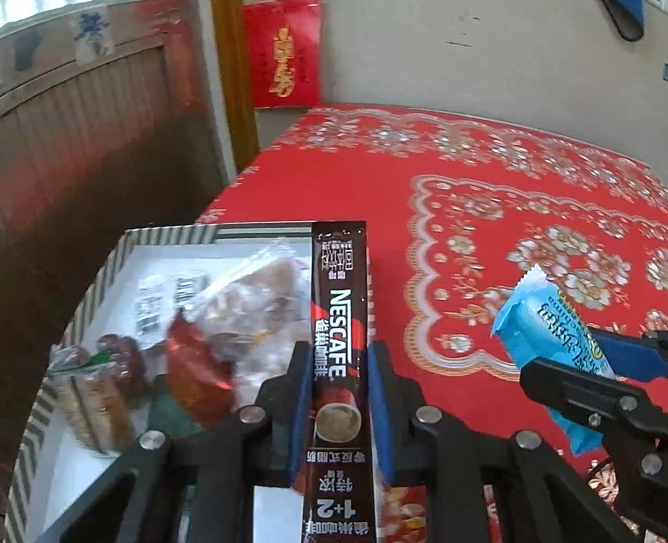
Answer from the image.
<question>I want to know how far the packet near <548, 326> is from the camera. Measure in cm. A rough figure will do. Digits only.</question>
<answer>11</answer>
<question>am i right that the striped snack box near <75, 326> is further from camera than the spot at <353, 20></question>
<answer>nope</answer>
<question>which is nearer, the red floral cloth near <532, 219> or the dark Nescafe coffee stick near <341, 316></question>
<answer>dark Nescafe coffee stick</answer>
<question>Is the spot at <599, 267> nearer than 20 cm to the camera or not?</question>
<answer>nope</answer>
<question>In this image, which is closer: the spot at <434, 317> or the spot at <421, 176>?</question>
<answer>spot at <434, 317></answer>
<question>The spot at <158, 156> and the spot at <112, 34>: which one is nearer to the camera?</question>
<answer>spot at <112, 34></answer>
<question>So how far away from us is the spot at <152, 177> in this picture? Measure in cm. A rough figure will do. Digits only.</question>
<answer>50</answer>
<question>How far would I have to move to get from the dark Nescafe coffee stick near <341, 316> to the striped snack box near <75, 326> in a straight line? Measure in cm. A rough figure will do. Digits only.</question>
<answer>21</answer>
